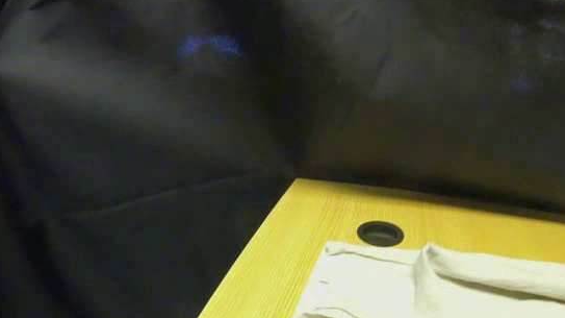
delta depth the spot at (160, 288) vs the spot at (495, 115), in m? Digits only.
0.113
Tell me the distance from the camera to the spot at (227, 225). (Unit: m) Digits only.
0.442
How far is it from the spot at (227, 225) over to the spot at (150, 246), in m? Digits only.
0.112
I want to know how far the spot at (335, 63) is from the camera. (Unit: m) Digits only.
0.351
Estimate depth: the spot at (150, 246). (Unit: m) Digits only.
0.413
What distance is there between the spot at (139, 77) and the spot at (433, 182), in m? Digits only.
0.384
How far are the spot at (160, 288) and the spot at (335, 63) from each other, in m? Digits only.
0.404
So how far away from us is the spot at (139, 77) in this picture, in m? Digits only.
0.356
